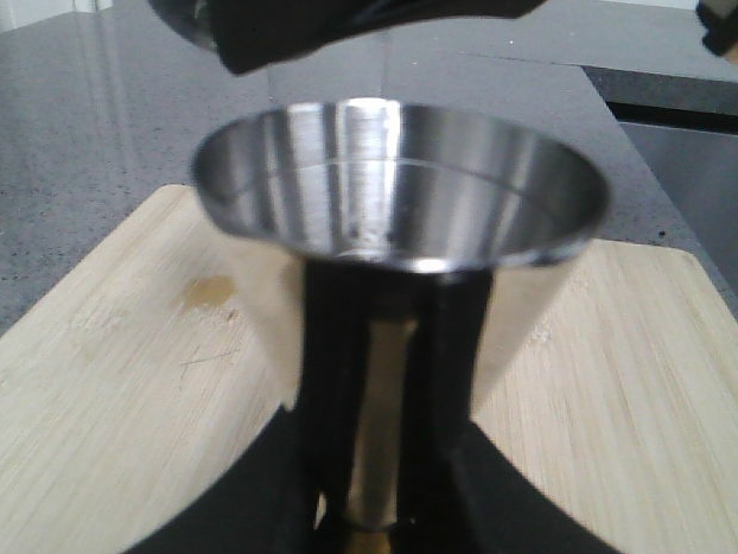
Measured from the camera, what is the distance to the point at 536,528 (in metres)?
0.066

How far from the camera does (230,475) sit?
0.257 feet

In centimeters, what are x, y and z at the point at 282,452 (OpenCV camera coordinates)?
(-1.2, 2.5, 8.4)

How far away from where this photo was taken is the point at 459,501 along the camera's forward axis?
0.072m

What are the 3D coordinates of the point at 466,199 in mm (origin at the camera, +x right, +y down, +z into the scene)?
(15, -12, 90)

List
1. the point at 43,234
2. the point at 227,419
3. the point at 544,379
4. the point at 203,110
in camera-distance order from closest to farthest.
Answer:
the point at 227,419 → the point at 544,379 → the point at 43,234 → the point at 203,110

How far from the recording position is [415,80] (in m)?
0.585

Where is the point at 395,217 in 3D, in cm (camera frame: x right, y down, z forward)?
(0.4, -1.0, 9.4)

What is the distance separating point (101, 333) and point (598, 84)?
0.645 meters

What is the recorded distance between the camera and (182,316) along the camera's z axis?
8.89 inches

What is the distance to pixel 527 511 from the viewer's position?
0.227 ft

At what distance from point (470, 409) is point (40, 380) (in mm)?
170

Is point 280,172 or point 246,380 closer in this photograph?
point 280,172

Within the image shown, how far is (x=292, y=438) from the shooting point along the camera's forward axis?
8.8 cm

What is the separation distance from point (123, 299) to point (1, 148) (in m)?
0.223

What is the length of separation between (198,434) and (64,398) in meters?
0.046

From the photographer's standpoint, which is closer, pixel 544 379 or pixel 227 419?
pixel 227 419

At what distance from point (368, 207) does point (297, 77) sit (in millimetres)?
504

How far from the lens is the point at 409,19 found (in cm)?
11.2

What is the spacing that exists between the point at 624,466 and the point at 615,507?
1.6 centimetres

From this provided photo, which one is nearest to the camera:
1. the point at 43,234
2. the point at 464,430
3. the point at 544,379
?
the point at 464,430

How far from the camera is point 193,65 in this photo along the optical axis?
1.861ft

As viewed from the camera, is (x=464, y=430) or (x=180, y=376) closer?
(x=464, y=430)
